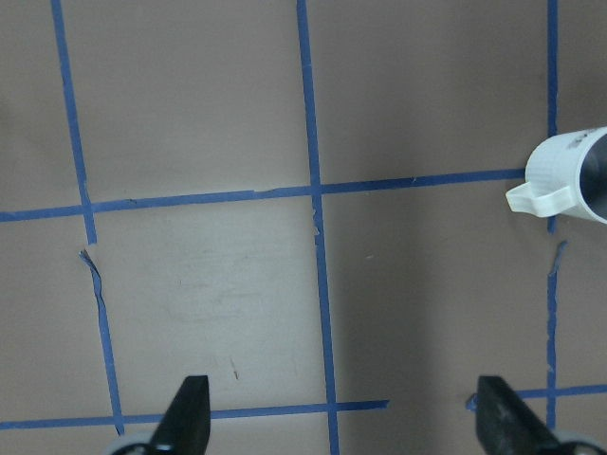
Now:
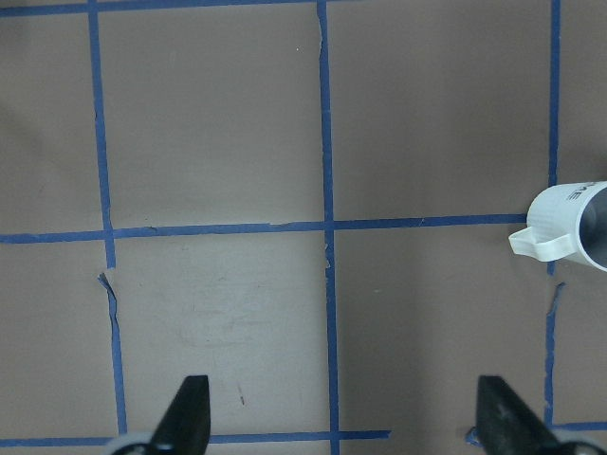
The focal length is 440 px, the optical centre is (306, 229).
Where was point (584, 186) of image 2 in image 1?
[585, 133]
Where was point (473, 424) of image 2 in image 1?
[474, 389]
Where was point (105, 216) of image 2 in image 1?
[82, 190]
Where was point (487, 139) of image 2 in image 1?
[481, 90]
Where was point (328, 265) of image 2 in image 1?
[317, 232]
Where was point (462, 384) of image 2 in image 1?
[461, 349]
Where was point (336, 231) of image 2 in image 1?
[324, 196]
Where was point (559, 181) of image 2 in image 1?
[558, 131]
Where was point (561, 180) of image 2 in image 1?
[561, 130]
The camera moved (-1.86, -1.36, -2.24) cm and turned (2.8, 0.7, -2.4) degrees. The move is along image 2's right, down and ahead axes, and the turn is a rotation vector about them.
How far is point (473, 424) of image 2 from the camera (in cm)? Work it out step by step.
Match in image 1: (474, 389)
Lens distortion: small
Corrected for the turn = (474, 389) rotated by (-2.8, -0.7, 2.4) degrees = (464, 420)
Parallax in x = 464 - 473 = -9 px, too small to triangulate
Estimated depth ≈ 49.4 cm
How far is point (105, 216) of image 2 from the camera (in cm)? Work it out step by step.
Match in image 1: (82, 190)
Lens distortion: small
Corrected for the turn = (82, 190) rotated by (-2.8, -0.7, 2.4) degrees = (77, 202)
Parallax in x = 77 - 105 = -28 px
Pixels from centre = 77 - 306 = -229 px
Depth = (focal length * move right - pixels from centre * move ahead) / parallax = (440 * (-1.86) - (-229) * (-2.24)) / (-28) = (-818.4 - 512.96) / (-28) = -1331.36 / (-28) = 47.5 cm
